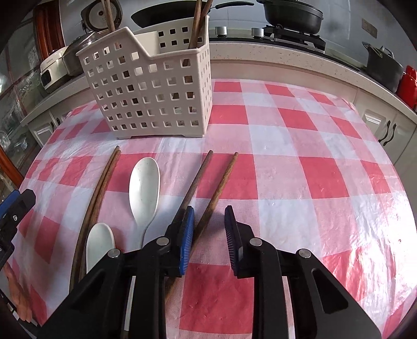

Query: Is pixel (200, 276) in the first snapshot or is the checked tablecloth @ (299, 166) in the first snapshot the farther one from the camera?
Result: The checked tablecloth @ (299, 166) in the first snapshot.
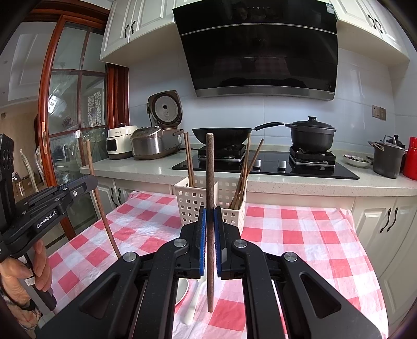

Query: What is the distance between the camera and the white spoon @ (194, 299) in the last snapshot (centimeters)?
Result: 21.5cm.
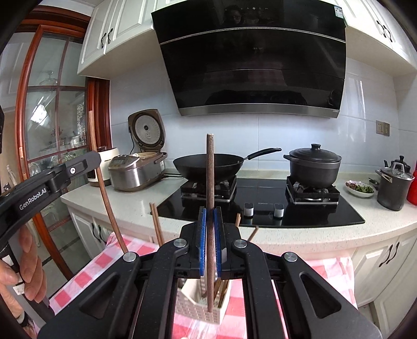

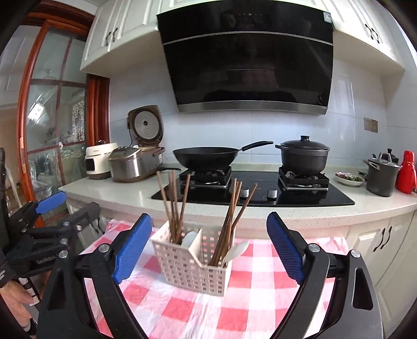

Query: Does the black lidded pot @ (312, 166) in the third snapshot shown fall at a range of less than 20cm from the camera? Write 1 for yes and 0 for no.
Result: 0
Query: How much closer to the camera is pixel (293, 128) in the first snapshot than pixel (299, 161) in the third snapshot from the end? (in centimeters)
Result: 43.6cm.
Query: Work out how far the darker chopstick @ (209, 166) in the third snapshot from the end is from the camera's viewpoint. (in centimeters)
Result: 12.6cm.
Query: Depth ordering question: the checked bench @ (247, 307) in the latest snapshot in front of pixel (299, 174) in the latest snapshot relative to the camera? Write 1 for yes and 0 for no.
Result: 1
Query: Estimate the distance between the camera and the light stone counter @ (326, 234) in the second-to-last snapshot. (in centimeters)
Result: 35.6cm.
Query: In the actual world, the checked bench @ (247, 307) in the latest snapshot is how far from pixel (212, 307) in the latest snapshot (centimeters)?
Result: 7.3cm.
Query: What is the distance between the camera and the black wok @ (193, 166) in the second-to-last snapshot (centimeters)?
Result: 58.2cm.
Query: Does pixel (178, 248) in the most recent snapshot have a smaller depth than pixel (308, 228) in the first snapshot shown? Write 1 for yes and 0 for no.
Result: 0
